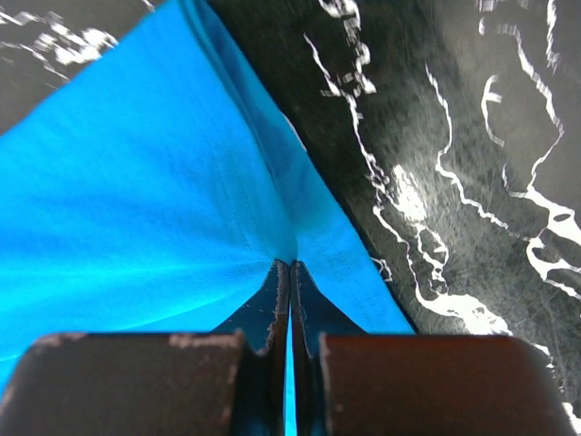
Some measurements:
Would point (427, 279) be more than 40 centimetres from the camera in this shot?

No.

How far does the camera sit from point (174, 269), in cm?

17.2 centimetres.

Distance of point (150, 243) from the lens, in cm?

16.8 centimetres.

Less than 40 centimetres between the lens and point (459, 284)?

Yes.

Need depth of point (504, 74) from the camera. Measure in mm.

142 millimetres.

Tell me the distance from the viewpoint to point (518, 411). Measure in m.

0.030 metres.

